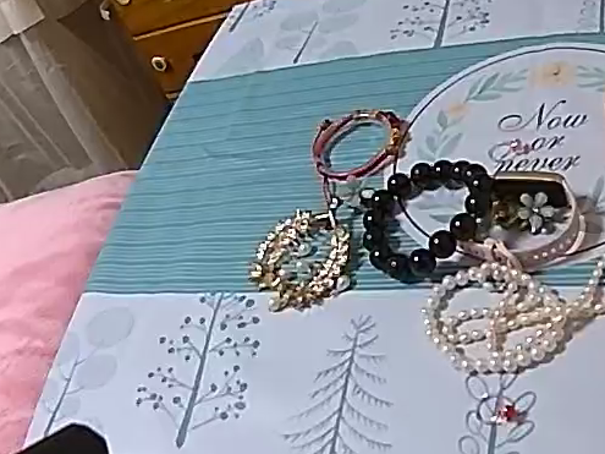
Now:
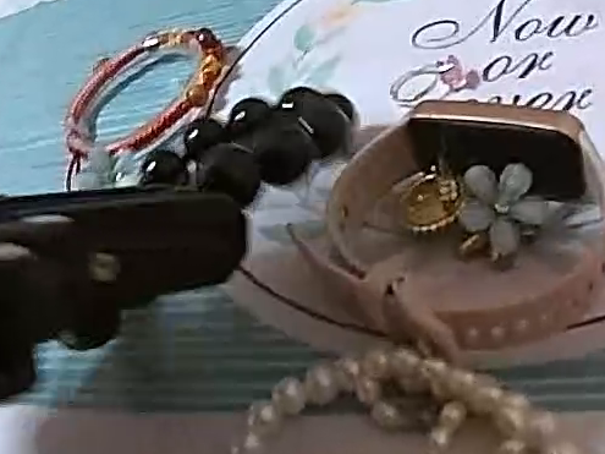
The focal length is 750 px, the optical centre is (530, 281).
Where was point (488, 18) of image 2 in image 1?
[535, 115]
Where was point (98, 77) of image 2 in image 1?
[326, 133]
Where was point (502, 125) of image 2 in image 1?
[533, 179]
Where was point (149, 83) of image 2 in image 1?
[357, 138]
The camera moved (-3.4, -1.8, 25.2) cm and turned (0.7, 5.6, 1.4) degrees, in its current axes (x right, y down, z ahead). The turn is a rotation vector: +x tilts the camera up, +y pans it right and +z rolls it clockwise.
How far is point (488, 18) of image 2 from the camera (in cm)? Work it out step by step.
In image 1: (535, 115)
Lens distortion: too large to triangulate
Estimated depth: about 23.3 cm
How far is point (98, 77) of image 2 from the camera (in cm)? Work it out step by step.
In image 1: (326, 133)
Lens distortion: too large to triangulate
Estimated depth: about 23.9 cm
